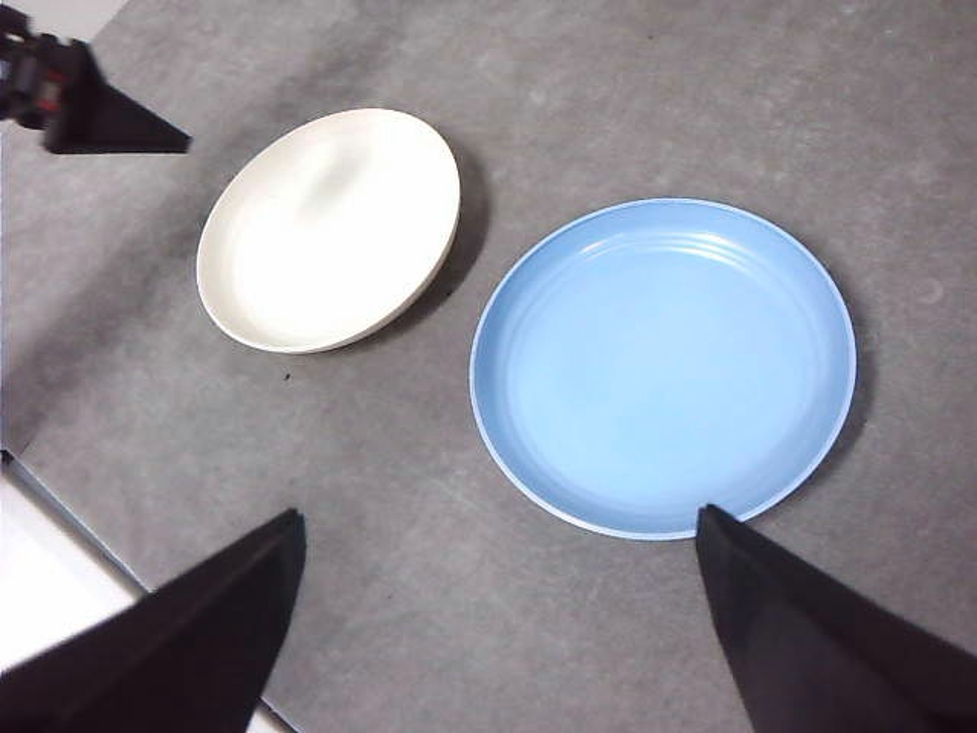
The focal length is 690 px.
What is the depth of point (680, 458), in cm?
35.9
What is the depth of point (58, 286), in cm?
56.2
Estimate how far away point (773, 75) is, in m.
0.452
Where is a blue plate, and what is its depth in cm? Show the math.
Pixel: (666, 367)
Edges: (477, 427), (847, 310)
Size in the image = √((847 - 477)² + (427 - 310)²) = 388 px
Actual size ≈ 19.9 cm
Depth = focal length × actual size / size in the image = 690 × 19.9 / 388 = 35.4 cm
